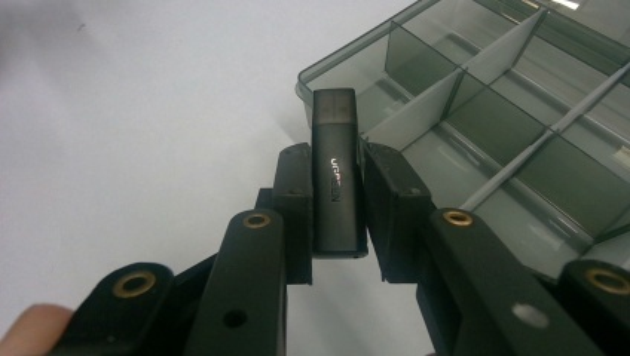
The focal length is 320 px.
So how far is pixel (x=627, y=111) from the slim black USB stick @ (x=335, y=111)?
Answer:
It comes to 18.6 cm.
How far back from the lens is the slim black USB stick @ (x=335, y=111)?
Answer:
About 10.8 cm.
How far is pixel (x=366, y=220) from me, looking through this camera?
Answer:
9.5 cm from the camera.
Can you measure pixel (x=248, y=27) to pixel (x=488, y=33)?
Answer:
That's roughly 16.8 cm.
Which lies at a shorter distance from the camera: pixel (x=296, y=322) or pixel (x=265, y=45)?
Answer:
That's pixel (x=296, y=322).
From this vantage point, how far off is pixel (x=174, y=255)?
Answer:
Roughly 16.5 cm from the viewpoint.
